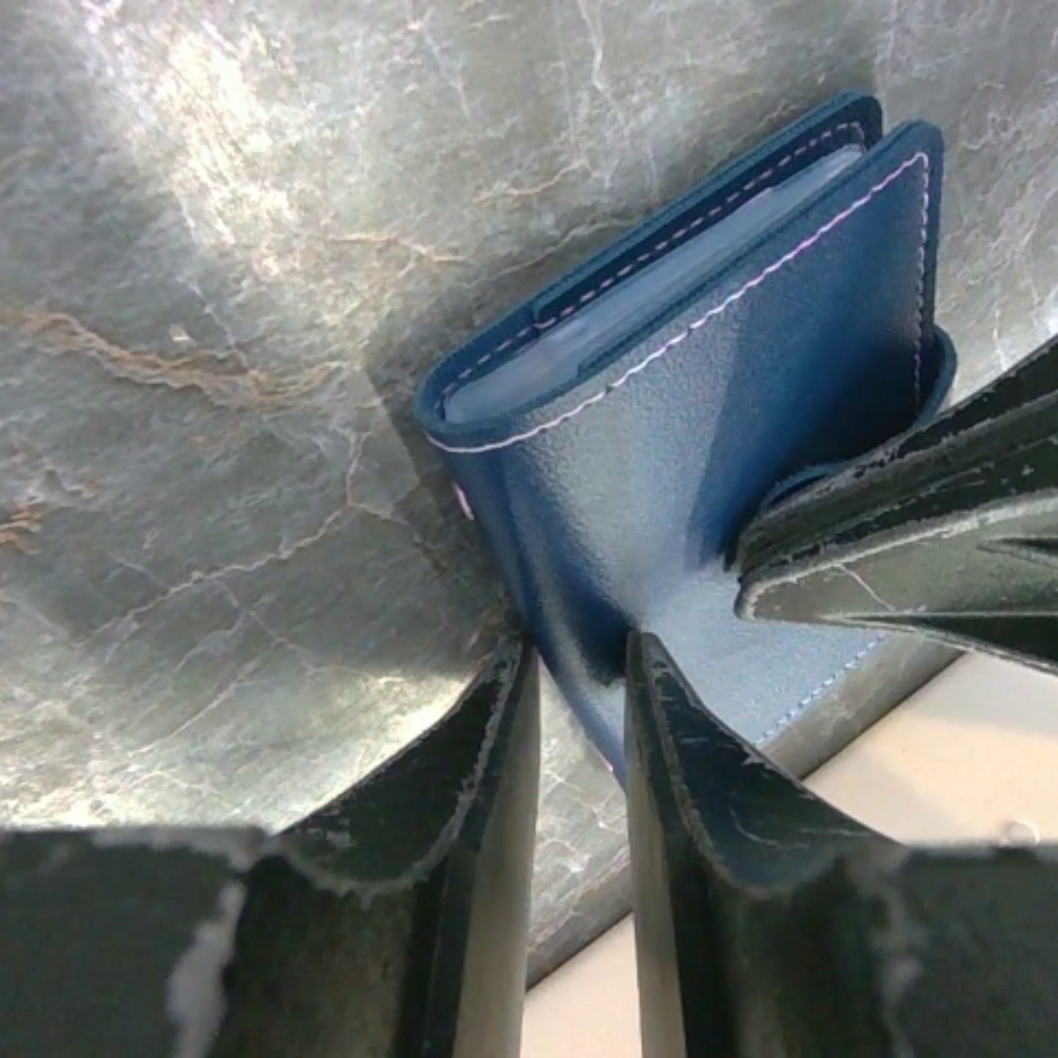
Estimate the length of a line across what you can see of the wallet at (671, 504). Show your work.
True size ≈ 7.9 cm
Opposite edges: (518, 608), (936, 326)
Apparent size = √((936 - 518)² + (608 - 326)²) = 504 px
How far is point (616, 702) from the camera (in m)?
0.160
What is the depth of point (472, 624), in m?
0.141
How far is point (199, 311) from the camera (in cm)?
9.3
